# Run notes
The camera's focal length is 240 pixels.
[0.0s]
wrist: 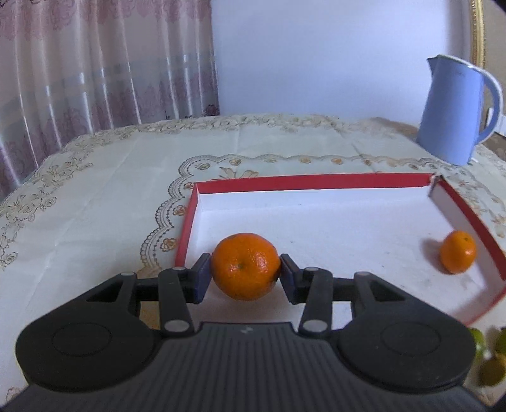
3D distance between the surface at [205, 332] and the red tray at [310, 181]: 210 mm.
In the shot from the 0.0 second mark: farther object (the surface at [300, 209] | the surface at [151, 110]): The surface at [151, 110].
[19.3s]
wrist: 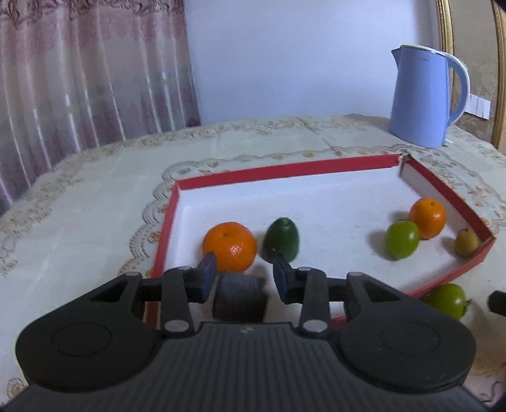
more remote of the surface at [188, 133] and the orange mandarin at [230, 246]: The surface at [188, 133].
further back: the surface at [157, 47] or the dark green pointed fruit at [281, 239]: The surface at [157, 47].
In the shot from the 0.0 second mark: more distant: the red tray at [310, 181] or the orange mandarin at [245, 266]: The red tray.
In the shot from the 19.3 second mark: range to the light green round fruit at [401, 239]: 167 mm.
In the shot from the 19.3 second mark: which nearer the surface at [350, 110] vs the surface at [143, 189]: The surface at [143, 189].
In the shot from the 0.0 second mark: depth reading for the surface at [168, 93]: 945 mm.
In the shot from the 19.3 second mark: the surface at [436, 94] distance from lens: 347 mm.
